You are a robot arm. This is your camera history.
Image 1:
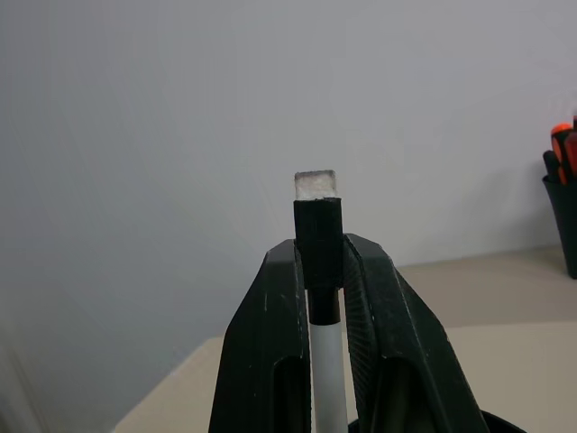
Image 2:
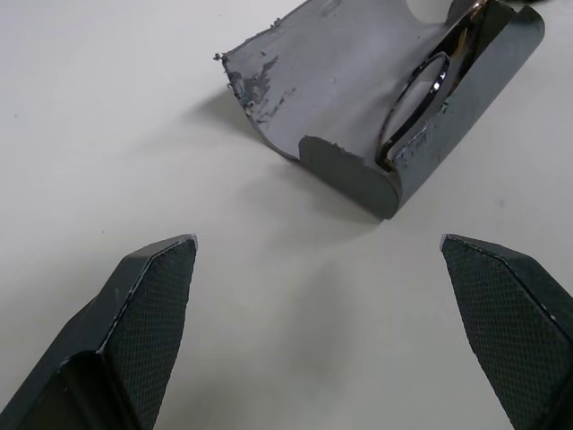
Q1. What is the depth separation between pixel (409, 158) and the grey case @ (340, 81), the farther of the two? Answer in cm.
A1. 7

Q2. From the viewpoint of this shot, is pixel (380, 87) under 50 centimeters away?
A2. Yes.

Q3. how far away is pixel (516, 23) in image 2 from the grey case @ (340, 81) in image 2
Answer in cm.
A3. 9

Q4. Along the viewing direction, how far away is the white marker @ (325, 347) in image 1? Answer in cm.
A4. 10

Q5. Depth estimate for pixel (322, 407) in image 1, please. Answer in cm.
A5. 10

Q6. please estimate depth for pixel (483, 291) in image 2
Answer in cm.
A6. 8

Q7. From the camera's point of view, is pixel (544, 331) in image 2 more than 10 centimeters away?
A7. No.

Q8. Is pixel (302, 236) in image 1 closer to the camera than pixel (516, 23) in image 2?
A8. Yes.

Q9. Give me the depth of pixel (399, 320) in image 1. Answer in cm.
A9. 6

